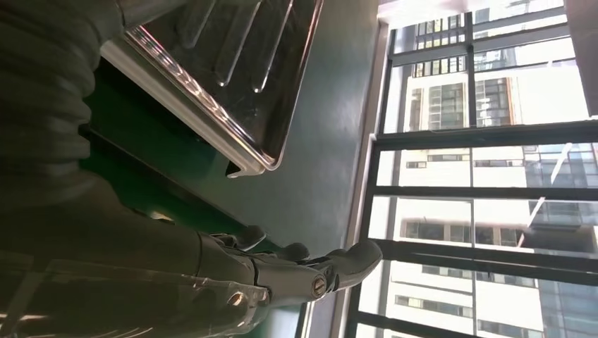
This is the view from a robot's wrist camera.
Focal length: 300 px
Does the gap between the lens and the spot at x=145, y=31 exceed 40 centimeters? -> No
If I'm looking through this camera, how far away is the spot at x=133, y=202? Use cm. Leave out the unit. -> 30.2
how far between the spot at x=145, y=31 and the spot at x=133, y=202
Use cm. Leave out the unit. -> 17.6
